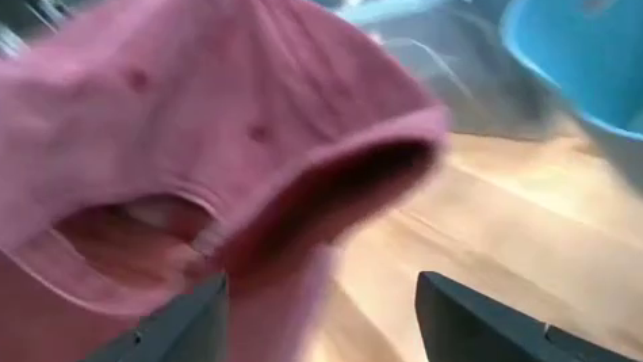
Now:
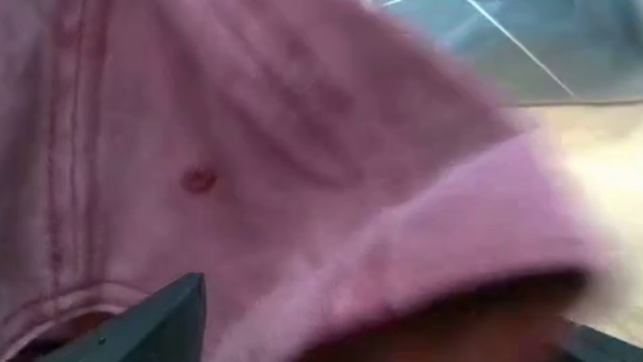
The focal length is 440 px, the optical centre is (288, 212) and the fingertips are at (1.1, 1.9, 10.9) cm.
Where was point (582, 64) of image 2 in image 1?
[501, 109]
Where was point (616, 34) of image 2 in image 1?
[520, 94]
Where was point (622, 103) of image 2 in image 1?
[523, 140]
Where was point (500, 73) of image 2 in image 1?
[452, 106]
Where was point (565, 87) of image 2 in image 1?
[491, 123]
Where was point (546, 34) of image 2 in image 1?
[480, 84]
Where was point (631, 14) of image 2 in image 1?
[526, 82]
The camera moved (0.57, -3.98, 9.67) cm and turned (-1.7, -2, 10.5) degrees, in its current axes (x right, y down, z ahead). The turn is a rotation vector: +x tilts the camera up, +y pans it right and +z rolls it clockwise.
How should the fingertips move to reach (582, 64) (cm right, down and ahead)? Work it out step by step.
Same point in image 1: (501, 109)
Lens distortion: small
With the camera's turn undone = (501, 109) rotated by (1.7, 2, -10.5) degrees = (498, 54)
Shift in x = 498 - 582 = -84 px
Pixels from centre = 498 - 288 = 210 px
Depth = (focal length × move right - pixels from centre × move ahead) / shift = (440 × 0.57 - 210 × 9.67) / (-84) = (250.8 - 2030.7) / (-84) = -1779.9 / (-84) = 21.2 cm
Right of the camera ≈ 14.4 cm
Down from the camera ≈ -7.2 cm
Offset = (right, down, depth) - fingertips = (14.4, -7.2, 21.2) - (1.1, 1.9, 10.9) = (13.3, -9.1, 10.3) cm
Between the fingers? no
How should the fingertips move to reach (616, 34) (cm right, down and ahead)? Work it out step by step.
Same point in image 1: (520, 94)
Lens distortion: small
With the camera's turn undone = (520, 94) rotated by (1.7, 2, -10.5) degrees = (515, 35)
Shift in x = 515 - 616 = -101 px
Pixels from centre = 515 - 288 = 227 px
Depth = (focal length × move right - pixels from centre × move ahead) / shift = (440 × 0.57 - 227 × 9.67) / (-101) = (250.8 - 2195.09) / (-101) = -1944.29 / (-101) = 19.3 cm
Right of the camera ≈ 14.6 cm
Down from the camera ≈ -7.9 cm
Offset = (right, down, depth) - fingertips = (14.6, -7.9, 19.3) - (1.1, 1.9, 10.9) = (13.5, -9.8, 8.4) cm
Between the fingers? no
